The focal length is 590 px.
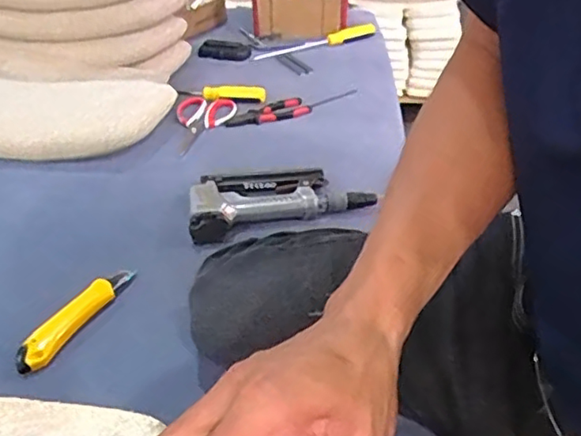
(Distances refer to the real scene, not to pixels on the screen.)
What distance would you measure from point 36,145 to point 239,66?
0.445 m

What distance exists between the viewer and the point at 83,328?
2.144 feet

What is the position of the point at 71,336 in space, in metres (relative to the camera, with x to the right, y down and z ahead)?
(-0.237, 0.129, 0.643)

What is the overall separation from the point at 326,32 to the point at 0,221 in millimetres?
811

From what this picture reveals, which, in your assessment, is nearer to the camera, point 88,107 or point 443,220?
point 443,220

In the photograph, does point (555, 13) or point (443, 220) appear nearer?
point (555, 13)

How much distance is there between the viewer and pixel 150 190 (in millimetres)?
872

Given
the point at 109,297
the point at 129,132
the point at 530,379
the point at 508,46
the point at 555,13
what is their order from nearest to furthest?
the point at 555,13, the point at 508,46, the point at 530,379, the point at 109,297, the point at 129,132

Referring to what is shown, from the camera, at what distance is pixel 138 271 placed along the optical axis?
2.394ft

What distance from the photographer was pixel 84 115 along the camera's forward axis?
0.943 metres

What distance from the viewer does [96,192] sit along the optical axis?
0.868m

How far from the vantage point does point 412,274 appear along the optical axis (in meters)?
0.317

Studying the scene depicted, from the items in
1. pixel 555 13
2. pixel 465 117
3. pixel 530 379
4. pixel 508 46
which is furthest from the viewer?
pixel 530 379

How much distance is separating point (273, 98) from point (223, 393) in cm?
87.5

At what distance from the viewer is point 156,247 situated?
2.557 ft

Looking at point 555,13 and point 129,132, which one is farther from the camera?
point 129,132

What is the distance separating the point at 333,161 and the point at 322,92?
233 millimetres

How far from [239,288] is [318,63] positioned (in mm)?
807

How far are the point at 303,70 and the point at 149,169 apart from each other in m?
0.438

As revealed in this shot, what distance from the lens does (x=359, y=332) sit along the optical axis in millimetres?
293

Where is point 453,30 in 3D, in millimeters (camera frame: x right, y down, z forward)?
(673, -771, 2475)

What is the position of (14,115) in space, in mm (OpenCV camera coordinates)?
(-446, -165, 982)

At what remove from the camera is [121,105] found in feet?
3.114
